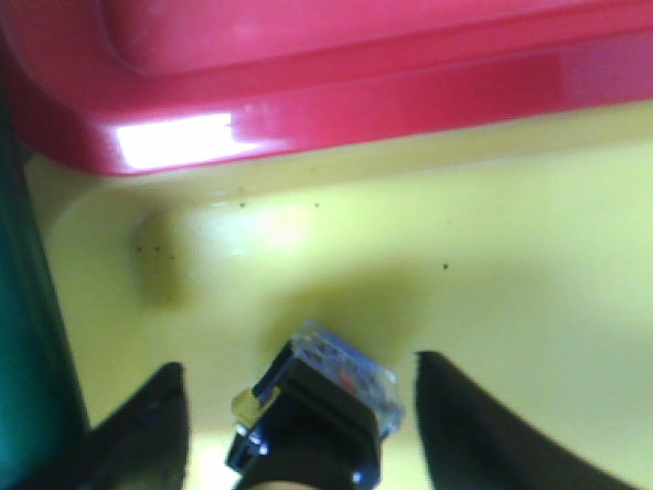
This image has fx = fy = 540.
After spinning the image a half circle, would the yellow tray located at (492,247) lie right or left of centre?
=> left
A crop window starts centred on the image; to bring it closer to the yellow tray located at (492,247), should it slide right or left?
=> right
